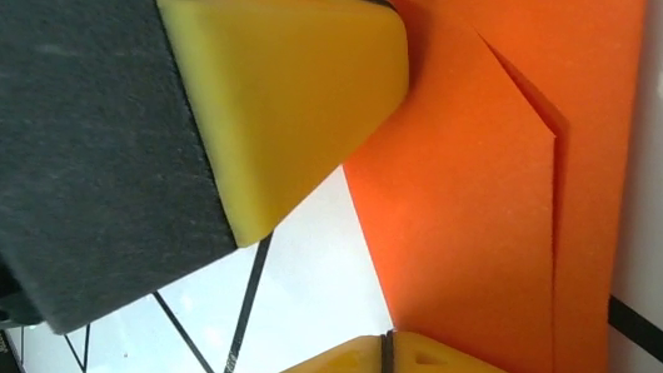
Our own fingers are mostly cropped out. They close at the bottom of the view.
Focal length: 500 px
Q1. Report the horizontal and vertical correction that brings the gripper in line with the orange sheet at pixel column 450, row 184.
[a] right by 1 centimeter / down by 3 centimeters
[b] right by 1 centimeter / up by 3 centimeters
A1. [b] right by 1 centimeter / up by 3 centimeters

